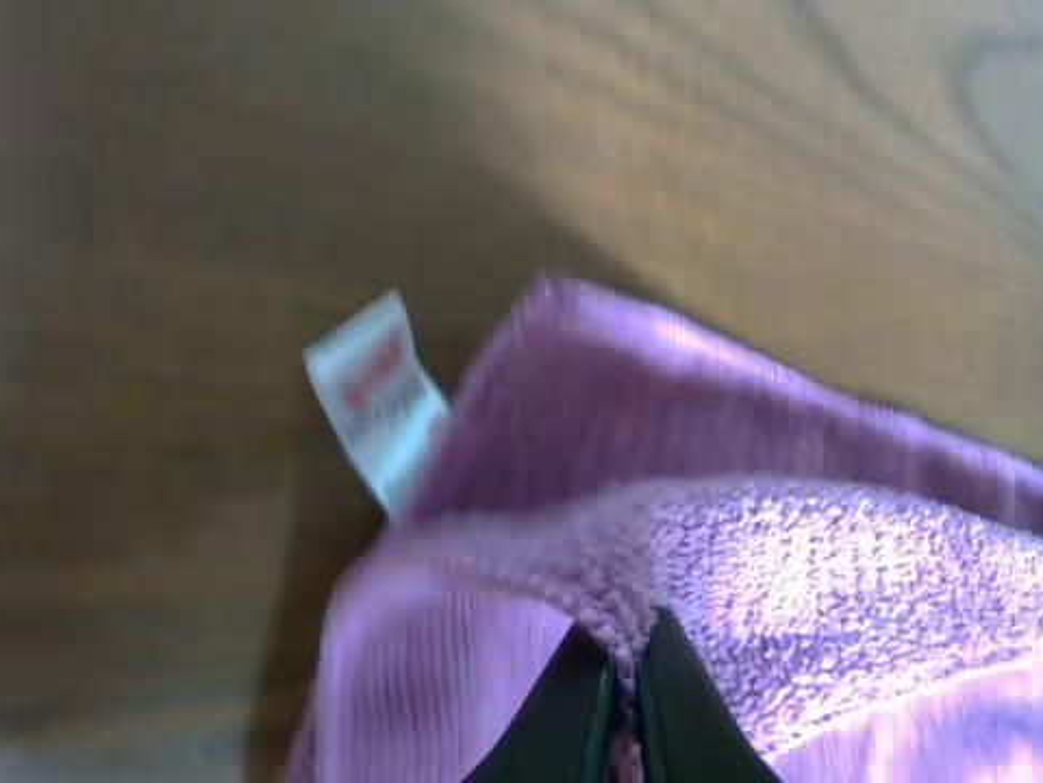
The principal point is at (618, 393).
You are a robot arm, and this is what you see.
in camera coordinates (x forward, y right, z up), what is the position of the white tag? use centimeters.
(13.4, -4.6, 0.1)

